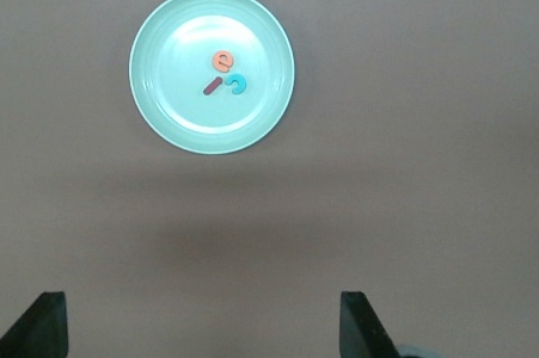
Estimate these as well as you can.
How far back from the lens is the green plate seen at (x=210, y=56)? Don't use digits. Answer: Twenty-two inches.
